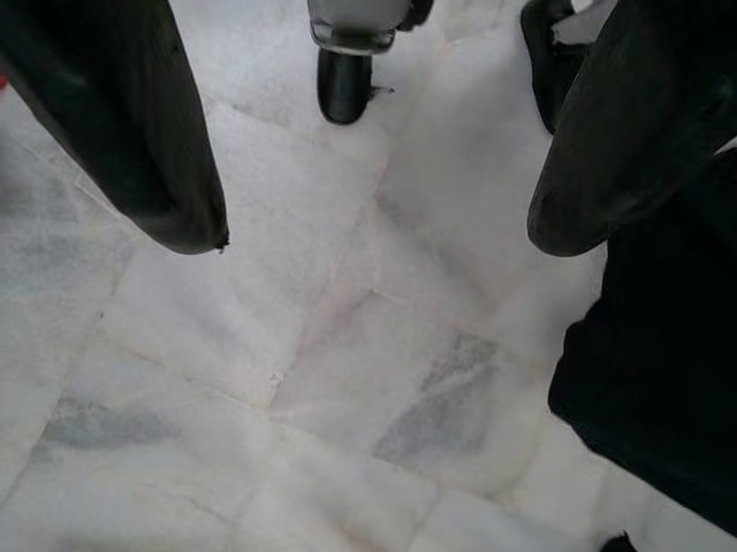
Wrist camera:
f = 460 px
[request] Quick check: how far is point (337, 403) from point (242, 363), in centimeters? Number only.
[reply] 15.4
[request] What's the range from the camera to point (223, 48), in centimeters? Number only.
[reply] 58.6
[request] If I'm looking through this camera, how far away is point (250, 78), in centimeters? Number only.
[reply] 59.8
[request] Estimate the distance between the camera and point (296, 444). In centimeters, please. Number only.
[reply] 70.5
[request] Point (437, 271) is less than 36cm from camera, true? Yes or no?
[reply] No.
[request] How much distance separates the camera from point (287, 124), in centimeters? Number only.
[reply] 61.4
[request] Give the depth of point (242, 363) relative to the camera. In centimeters, please. Number only.
[reply] 67.6
